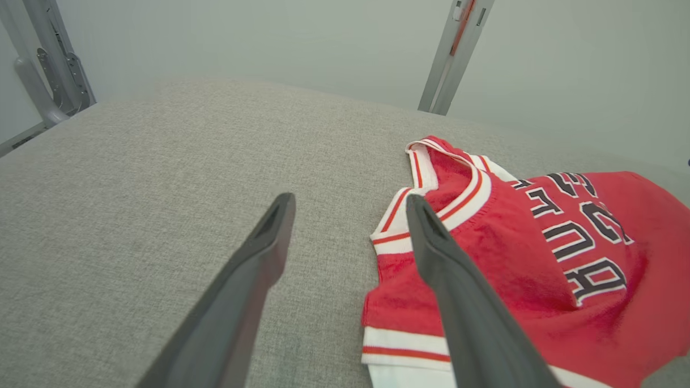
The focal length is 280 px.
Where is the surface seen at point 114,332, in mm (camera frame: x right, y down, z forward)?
(-127, 77, 146)

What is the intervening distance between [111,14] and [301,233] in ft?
2.839

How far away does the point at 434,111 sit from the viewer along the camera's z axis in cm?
74.4

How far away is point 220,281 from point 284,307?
0.369 feet

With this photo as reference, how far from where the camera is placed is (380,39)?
0.647 meters

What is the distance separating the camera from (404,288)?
17.0 centimetres

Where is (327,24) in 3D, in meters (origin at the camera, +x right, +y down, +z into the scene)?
(-0.042, -0.401, 0.637)

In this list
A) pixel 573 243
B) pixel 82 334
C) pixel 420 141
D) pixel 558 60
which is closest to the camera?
pixel 82 334

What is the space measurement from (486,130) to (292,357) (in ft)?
1.291

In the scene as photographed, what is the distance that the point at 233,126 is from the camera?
0.301m

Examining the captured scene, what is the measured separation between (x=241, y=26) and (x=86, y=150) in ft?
1.802

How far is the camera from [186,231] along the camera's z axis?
0.195 metres

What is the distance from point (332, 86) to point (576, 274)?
0.670 m

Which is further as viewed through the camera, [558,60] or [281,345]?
[558,60]

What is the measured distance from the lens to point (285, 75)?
28.44 inches

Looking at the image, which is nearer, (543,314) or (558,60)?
(543,314)

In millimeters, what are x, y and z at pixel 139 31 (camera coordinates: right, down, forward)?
(-531, -421, 676)

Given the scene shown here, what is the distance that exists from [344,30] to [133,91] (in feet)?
1.548

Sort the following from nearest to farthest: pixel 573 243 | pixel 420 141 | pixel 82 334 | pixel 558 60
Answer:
pixel 82 334, pixel 573 243, pixel 420 141, pixel 558 60

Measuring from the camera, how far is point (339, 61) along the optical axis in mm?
688

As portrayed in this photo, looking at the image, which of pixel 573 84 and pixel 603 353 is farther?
pixel 573 84

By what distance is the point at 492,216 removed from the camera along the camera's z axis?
19.4 centimetres

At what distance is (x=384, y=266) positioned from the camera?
0.629 ft
